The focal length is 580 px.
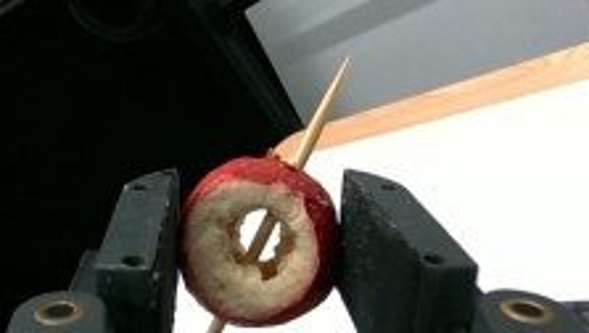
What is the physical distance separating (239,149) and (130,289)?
5.004ft

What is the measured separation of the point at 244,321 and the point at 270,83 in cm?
146.8

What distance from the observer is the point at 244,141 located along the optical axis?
1600 mm

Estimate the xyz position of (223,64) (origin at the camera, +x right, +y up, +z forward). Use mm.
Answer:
(-185, 259, 1463)

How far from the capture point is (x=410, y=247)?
3.10 inches

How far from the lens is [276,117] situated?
1.551m

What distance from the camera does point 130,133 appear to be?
1360 millimetres

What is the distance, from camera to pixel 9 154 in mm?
1138

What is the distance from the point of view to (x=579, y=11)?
4.623 feet

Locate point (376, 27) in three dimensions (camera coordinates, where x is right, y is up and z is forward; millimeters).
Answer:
(213, 372, 1599)

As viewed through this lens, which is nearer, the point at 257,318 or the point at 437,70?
the point at 257,318

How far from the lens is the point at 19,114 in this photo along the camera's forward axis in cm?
116.4

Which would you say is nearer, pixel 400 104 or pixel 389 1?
pixel 400 104

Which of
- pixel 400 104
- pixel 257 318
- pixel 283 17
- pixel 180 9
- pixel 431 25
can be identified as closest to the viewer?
pixel 257 318

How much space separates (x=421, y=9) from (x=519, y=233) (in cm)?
134.0

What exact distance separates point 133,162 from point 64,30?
34.4cm

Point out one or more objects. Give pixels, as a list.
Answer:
- fruit (260,241)

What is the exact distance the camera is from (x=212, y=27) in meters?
1.435
